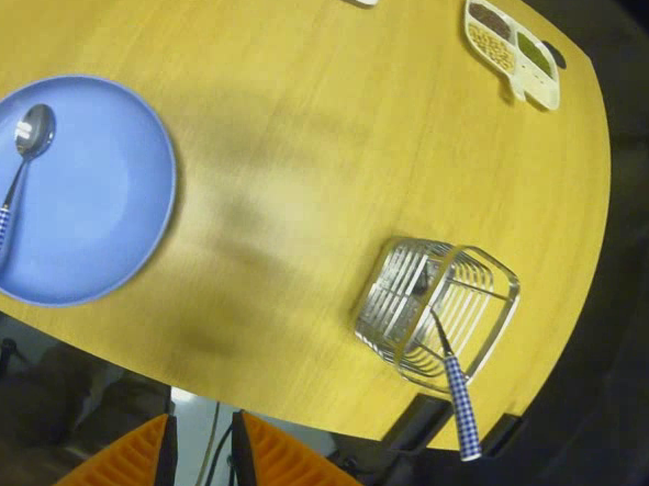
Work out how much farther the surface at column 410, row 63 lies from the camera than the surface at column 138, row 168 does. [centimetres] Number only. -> 7.5
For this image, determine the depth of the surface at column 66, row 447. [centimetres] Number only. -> 26.9
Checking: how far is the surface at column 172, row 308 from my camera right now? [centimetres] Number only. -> 26.4
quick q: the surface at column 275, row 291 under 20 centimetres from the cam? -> No
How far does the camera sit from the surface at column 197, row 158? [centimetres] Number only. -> 26.5
